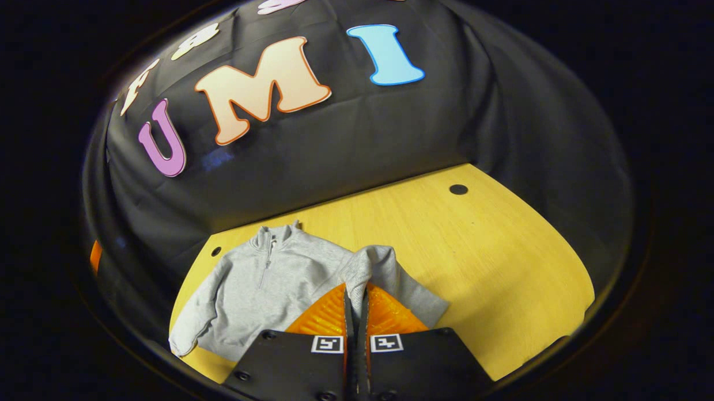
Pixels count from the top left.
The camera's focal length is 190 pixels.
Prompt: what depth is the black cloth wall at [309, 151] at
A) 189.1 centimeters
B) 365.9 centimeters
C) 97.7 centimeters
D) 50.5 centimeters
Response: D

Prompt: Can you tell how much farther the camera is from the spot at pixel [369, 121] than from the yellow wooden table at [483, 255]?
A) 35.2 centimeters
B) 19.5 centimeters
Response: B

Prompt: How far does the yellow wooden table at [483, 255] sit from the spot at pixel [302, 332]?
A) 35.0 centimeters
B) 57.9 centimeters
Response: A

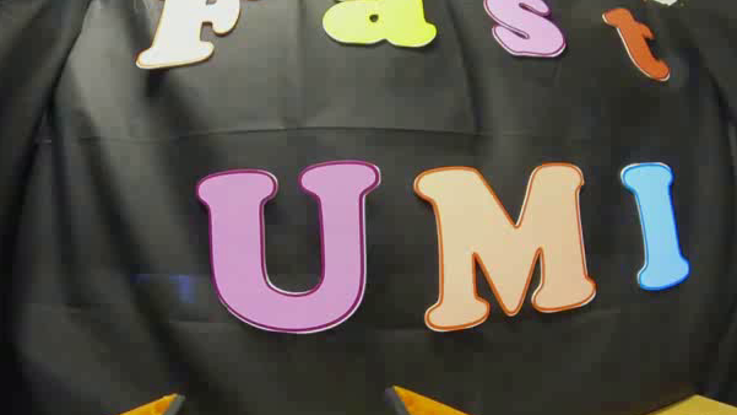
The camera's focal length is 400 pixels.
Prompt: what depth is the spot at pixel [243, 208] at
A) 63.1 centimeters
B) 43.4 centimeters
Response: A

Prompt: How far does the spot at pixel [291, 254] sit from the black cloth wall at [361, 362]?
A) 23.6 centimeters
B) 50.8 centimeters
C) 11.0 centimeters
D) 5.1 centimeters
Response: A

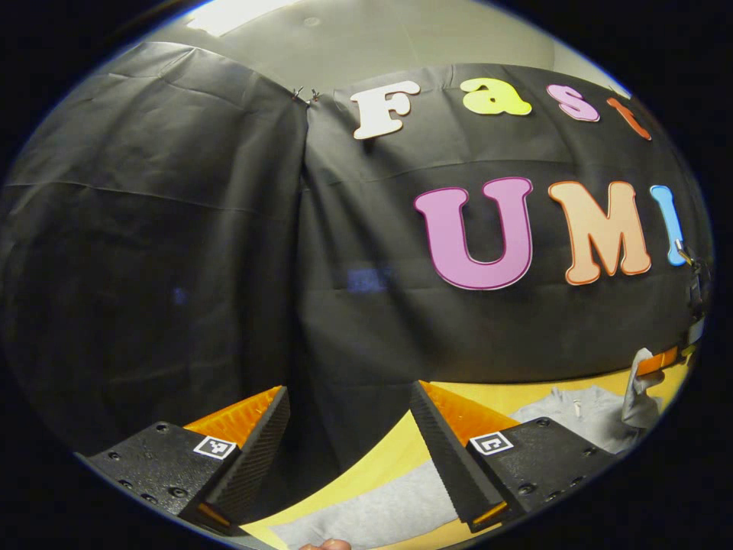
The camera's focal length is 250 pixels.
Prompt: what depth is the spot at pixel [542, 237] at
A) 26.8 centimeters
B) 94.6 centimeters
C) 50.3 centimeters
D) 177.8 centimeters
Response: C

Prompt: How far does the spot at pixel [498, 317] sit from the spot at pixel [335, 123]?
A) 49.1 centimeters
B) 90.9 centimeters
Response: B

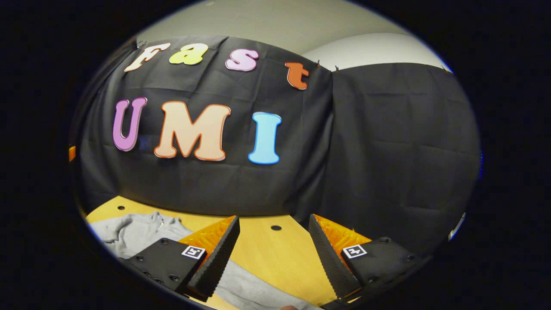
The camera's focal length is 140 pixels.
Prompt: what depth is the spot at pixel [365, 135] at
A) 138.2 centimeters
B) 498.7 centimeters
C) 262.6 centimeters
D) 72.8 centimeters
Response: D

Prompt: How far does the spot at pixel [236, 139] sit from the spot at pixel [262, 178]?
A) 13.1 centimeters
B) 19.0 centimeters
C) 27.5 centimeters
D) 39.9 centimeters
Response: C

